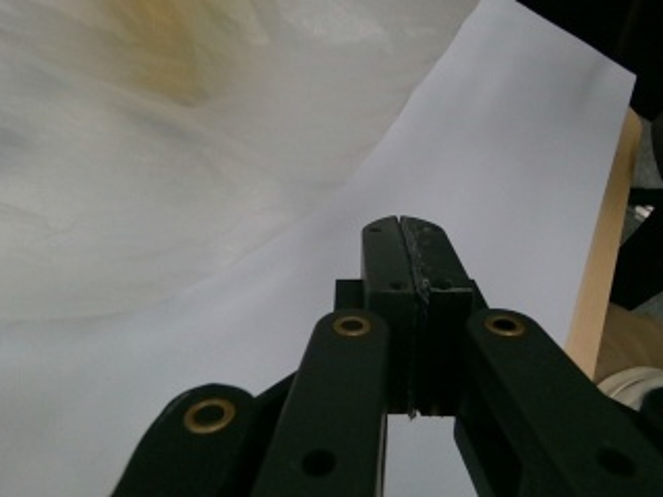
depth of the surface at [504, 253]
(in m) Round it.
~0.29 m
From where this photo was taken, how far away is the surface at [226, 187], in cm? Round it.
~26 cm
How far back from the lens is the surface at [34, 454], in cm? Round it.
~19 cm
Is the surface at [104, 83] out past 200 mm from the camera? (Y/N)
Y
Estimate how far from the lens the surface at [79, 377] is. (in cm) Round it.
~20 cm
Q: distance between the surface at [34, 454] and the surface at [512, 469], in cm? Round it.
~20 cm
